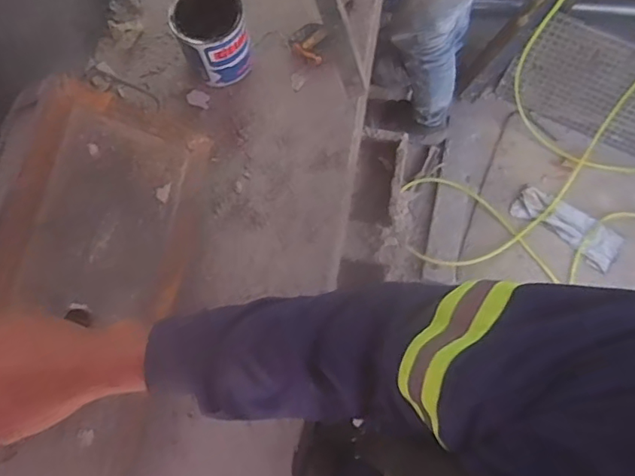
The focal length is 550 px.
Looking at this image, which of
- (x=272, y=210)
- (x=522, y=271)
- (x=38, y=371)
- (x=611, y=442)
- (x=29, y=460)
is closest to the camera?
(x=611, y=442)

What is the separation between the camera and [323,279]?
76.7 centimetres

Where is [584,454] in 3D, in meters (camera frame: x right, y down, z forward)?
(0.109, 0.086, 0.234)

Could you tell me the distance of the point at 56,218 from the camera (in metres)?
0.585

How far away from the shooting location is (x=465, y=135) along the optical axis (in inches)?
60.35

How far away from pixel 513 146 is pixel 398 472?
1.334 metres

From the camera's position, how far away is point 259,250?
777 millimetres

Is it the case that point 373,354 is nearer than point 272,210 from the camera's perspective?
Yes

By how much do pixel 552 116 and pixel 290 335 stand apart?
4.449ft

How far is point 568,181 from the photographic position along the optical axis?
1544mm

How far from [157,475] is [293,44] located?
604 mm

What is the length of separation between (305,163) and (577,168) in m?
1.075

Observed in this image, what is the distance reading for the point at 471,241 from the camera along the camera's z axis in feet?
4.991

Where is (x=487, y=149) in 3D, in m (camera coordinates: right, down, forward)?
(0.488, -0.261, 1.538)

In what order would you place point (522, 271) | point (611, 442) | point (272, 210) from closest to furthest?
point (611, 442)
point (272, 210)
point (522, 271)

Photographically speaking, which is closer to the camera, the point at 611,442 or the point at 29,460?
the point at 611,442

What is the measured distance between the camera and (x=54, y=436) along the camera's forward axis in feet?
1.926

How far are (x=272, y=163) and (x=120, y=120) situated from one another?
0.239 m

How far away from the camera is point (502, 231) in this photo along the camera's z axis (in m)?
1.511

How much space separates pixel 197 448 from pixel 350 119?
482mm

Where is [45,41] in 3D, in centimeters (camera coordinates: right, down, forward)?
(-35.0, -25.7, 69.2)

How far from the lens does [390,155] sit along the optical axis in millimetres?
1183
